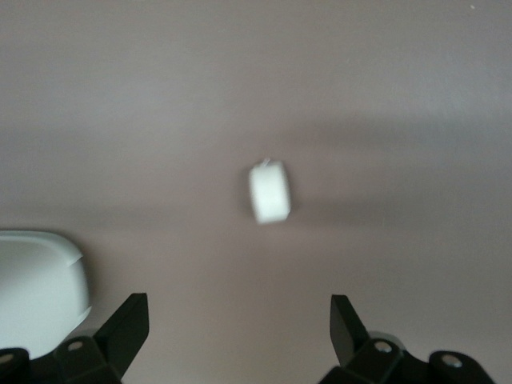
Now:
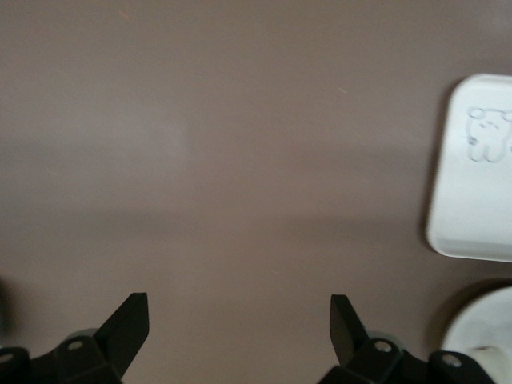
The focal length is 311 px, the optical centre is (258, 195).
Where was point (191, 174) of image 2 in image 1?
[295, 117]
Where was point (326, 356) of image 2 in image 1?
[434, 310]
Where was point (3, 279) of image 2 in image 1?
[88, 244]
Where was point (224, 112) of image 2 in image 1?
[333, 43]
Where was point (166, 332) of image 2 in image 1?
[264, 293]
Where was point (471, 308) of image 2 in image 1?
out of view
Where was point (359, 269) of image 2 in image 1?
[475, 216]
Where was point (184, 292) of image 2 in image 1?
[284, 249]
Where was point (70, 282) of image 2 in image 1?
[160, 245]
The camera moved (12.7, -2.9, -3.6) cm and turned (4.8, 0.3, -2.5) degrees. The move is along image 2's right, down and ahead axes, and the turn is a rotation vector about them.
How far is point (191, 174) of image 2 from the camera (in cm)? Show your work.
Match in image 1: (295, 117)
Lens distortion: small
Corrected for the turn = (295, 117) rotated by (-4.8, -0.3, 2.5) degrees = (295, 146)
Disparity in x = 295 - 191 = 104 px
Pixels from centre = 295 - 258 = 37 px
Depth = (focal length · move right - pixels from centre · move ahead) / disparity = (311 · 12.7 - 37 · (-3.6)) / 104 = (3949.7 - (-133.2)) / 104 = 4082.9 / 104 = 39.3 cm
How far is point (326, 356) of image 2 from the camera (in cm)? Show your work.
Match in image 1: (434, 310)
Lens distortion: small
Corrected for the turn = (434, 310) rotated by (-4.8, -0.3, 2.5) degrees = (432, 348)
Disparity in x = 432 - 326 = 106 px
Pixels from centre = 432 - 258 = 174 px
Depth = (focal length · move right - pixels from centre · move ahead) / disparity = (311 · 12.7 - 174 · (-3.6)) / 106 = (3949.7 - (-626.4)) / 106 = 4576.1 / 106 = 43.2 cm
